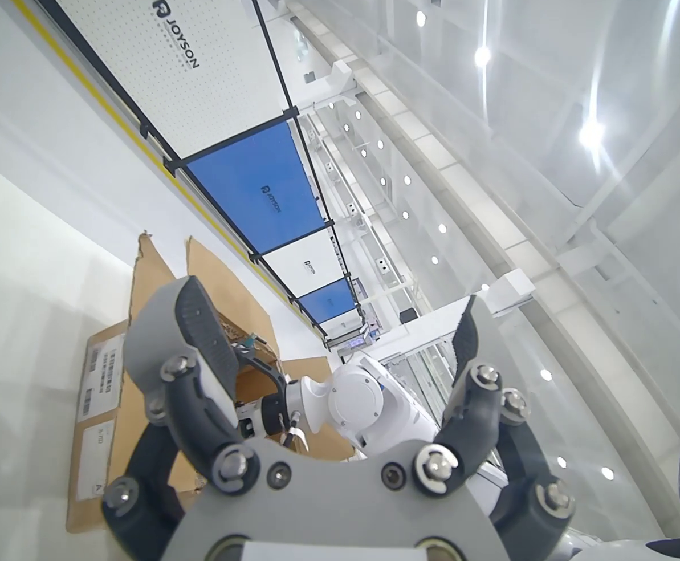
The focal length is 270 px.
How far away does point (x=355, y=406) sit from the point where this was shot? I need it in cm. 35.2 cm
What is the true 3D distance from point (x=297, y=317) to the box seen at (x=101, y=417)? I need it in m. 4.330 m
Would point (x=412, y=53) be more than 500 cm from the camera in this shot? yes
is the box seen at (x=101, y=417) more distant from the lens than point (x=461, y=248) no
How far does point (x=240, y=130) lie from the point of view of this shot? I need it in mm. 2184 mm
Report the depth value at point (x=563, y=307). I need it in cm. 567.2 cm
